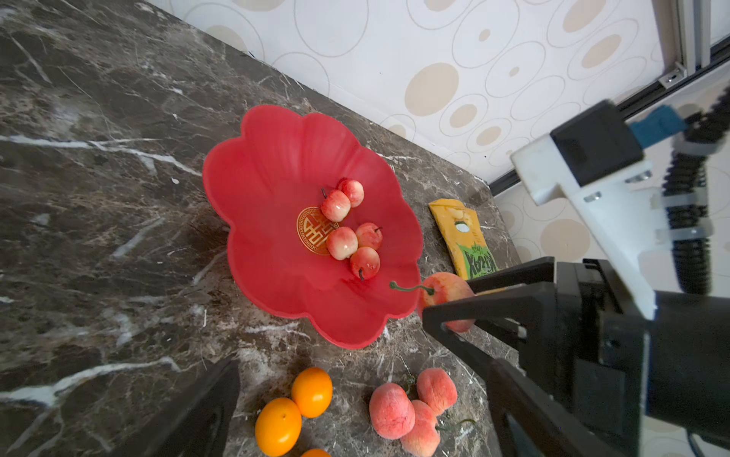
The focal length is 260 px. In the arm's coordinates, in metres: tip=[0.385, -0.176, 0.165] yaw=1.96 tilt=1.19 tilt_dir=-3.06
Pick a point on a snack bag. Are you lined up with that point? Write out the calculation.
Snack bag: pixel (457, 219)
Where the gripper would land if lowered straight down: (240, 397)
Gap right in the image ≈ 0.325 m
Gap up in the image ≈ 0.286 m
Image right, in the arm's axes = (cos(yaw), sin(yaw)) = (cos(1.96), sin(1.96)) = (-0.379, 0.925)
Image up, in the arm's axes = (-sin(yaw), cos(yaw)) = (-0.925, -0.379)
Move = gap right × image right + gap up × image up = 0.325 × (-0.379, 0.925) + 0.286 × (-0.925, -0.379) = (-0.388, 0.192) m
Goal = tip + move = (0.385, -0.176) + (-0.388, 0.192) = (-0.003, 0.016) m
Distance to move = √((-0.388)² + 0.192²) = 0.433 m
Lined up (within 0.02 m)? 0.433 ≥ 0.02, so no
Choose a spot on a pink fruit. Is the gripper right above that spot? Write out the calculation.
Pink fruit: pixel (391, 406)
Where the gripper would land if lowered straight down: (240, 397)
Gap right in the image ≈ 0.124 m
Gap up in the image ≈ -0.004 m
Image right, in the arm's axes = (cos(yaw), sin(yaw)) = (cos(1.96), sin(1.96)) = (-0.379, 0.925)
Image up, in the arm's axes = (-sin(yaw), cos(yaw)) = (-0.925, -0.379)
Move = gap right × image right + gap up × image up = 0.124 × (-0.379, 0.925) + (-0.004) × (-0.925, -0.379) = (-0.043, 0.116) m
Goal = tip + move = (0.385, -0.176) + (-0.043, 0.116) = (0.342, -0.060) m
Distance to move = √((-0.043)² + 0.116²) = 0.124 m
Lined up (within 0.02 m)? 0.124 ≥ 0.02, so no
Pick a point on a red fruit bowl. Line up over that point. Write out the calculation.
Red fruit bowl: pixel (267, 170)
Where the gripper would land if lowered straight down: (240, 397)
Gap right in the image ≈ -0.031 m (measured parallel to the ground, though from here the point appears right of the landing spot)
Gap up in the image ≈ 0.194 m
Image right, in the arm's axes = (cos(yaw), sin(yaw)) = (cos(1.96), sin(1.96)) = (-0.379, 0.925)
Image up, in the arm's axes = (-sin(yaw), cos(yaw)) = (-0.925, -0.379)
Move = gap right × image right + gap up × image up = -0.031 × (-0.379, 0.925) + 0.194 × (-0.925, -0.379) = (-0.168, -0.102) m
Goal = tip + move = (0.385, -0.176) + (-0.168, -0.102) = (0.217, -0.278) m
Distance to move = √((-0.168)² + (-0.102)²) = 0.197 m
Lined up before the move (within 0.02 m)? 0.197 ≥ 0.02, so no
